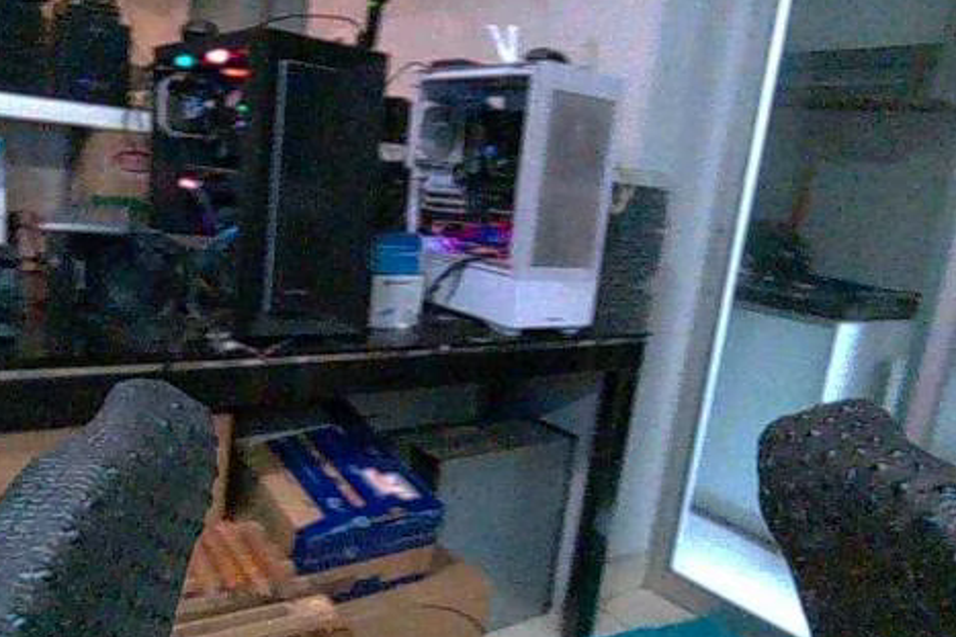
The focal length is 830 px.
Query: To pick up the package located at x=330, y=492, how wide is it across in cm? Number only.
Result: 26.7
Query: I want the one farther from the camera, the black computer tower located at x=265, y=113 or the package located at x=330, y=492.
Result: package
